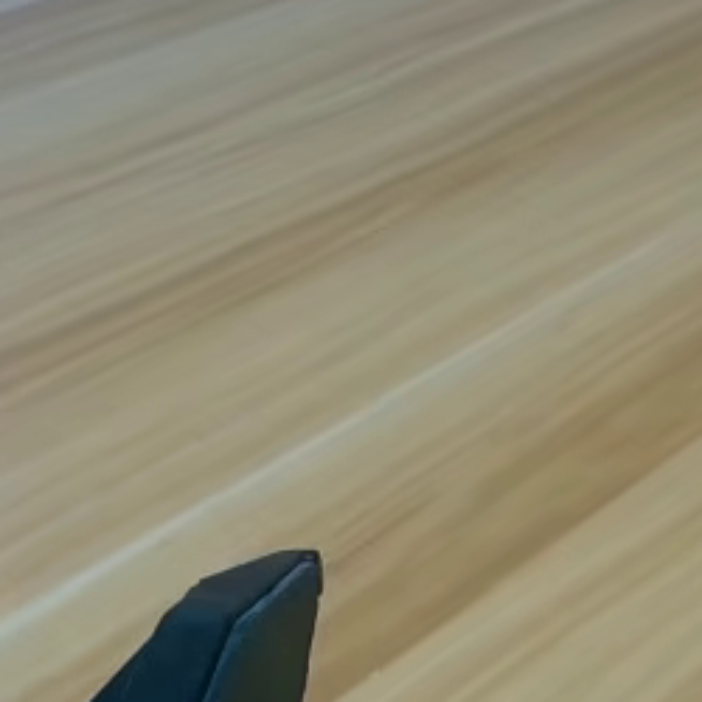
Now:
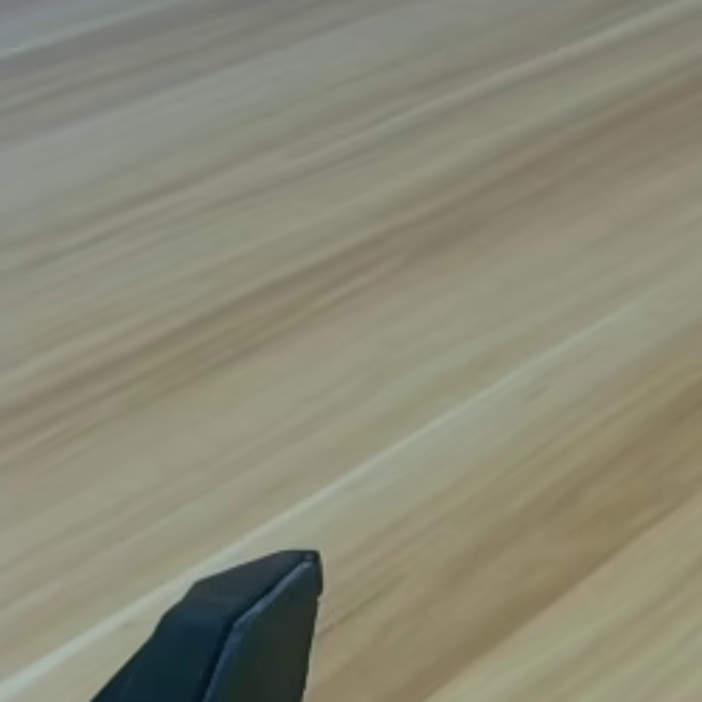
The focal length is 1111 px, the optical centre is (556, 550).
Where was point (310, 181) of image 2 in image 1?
[328, 124]
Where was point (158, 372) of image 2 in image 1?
[182, 306]
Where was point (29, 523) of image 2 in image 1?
[58, 450]
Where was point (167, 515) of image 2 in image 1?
[195, 441]
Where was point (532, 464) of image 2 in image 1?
[557, 392]
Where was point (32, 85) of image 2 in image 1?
[46, 35]
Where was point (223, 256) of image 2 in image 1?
[243, 197]
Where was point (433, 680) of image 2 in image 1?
[465, 595]
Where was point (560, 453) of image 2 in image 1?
[585, 381]
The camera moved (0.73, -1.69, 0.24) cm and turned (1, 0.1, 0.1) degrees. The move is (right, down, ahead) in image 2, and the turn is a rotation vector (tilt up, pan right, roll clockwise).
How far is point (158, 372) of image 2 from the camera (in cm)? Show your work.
Match in image 1: (182, 306)
Lens distortion: small
Corrected for the turn = (182, 306) rotated by (-1, -0.1, -0.1) degrees = (181, 327)
Shift in y = 327 - 372 = -45 px
Pixels from centre = 327 - 550 = -223 px
Depth = (focal length * move down - pixels from centre * move ahead) / shift = (1111 * (-1.69) - (-223) * 0.24) / (-45) = (-1877.59 - (-53.52)) / (-45) = -1824.07 / (-45) = 40.5 cm
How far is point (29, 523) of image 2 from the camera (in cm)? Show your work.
Match in image 1: (58, 450)
Lens distortion: small
Corrected for the turn = (58, 450) rotated by (-1, -0.1, -0.1) degrees = (56, 470)
Shift in y = 470 - 523 = -53 px
Pixels from centre = 470 - 550 = -80 px
Depth = (focal length * move down - pixels from centre * move ahead) / shift = (1111 * (-1.69) - (-80) * 0.24) / (-53) = (-1877.59 - (-19.2)) / (-53) = -1858.39 / (-53) = 35.1 cm
